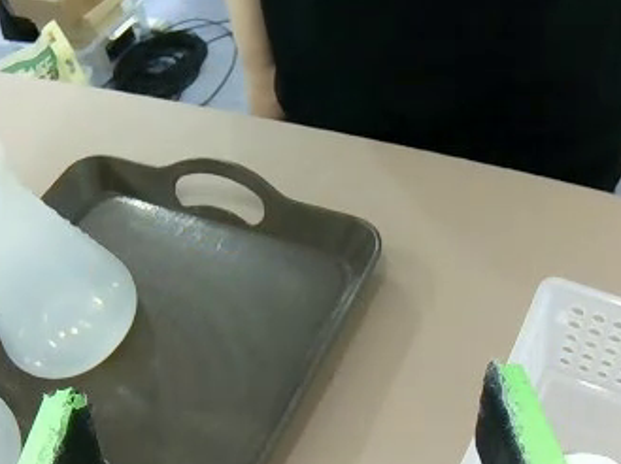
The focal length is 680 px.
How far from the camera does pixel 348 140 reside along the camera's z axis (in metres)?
0.553

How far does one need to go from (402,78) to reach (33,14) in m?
1.978

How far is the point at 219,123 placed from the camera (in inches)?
23.59

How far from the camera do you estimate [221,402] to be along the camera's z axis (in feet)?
1.376

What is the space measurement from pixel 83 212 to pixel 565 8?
410mm

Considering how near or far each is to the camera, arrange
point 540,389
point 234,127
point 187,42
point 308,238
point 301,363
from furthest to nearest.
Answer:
point 187,42
point 234,127
point 308,238
point 301,363
point 540,389

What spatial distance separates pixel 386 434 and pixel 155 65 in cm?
207.7

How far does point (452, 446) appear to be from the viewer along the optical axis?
37.8 cm

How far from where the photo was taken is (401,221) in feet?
1.612

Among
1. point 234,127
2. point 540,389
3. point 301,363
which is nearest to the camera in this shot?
point 540,389

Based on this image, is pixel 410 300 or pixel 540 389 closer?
pixel 540 389

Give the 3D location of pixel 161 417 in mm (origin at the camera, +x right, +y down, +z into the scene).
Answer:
(-94, 119, 419)

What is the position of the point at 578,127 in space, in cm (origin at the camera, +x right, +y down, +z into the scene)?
(22.3, -8.7, 53.5)

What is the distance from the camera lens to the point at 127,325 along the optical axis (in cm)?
45.8

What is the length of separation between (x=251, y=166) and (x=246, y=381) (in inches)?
7.79

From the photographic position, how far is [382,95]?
557 millimetres

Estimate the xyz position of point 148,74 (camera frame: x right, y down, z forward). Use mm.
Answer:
(-544, -534, 2227)

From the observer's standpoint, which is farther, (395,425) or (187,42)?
(187,42)

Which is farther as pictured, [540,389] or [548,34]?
[548,34]

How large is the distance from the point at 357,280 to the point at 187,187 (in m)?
0.173

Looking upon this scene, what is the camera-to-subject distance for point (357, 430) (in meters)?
0.394

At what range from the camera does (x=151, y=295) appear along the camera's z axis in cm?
48.6

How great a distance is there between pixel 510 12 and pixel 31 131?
1.544 feet
